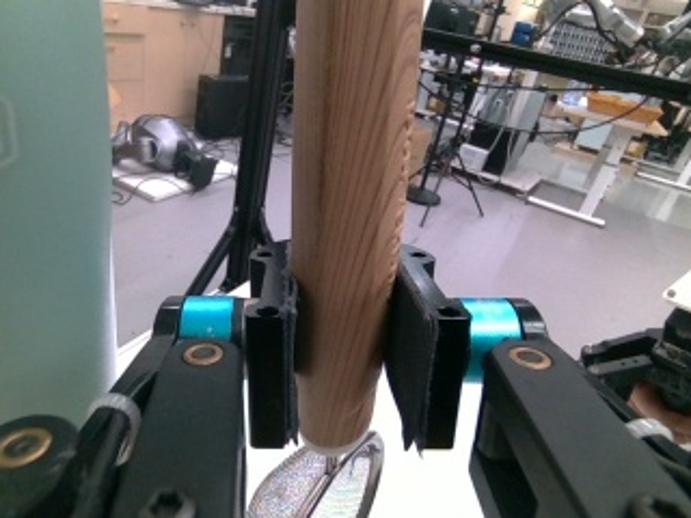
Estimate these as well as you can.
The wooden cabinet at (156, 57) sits 2.922 m from the camera.
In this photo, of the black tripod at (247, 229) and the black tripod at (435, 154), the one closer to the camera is the black tripod at (247, 229).
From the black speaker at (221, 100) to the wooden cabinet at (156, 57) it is 0.496 m.
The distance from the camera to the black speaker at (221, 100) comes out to 3.203 m.
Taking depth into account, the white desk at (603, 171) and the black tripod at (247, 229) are 2.760 m apart.
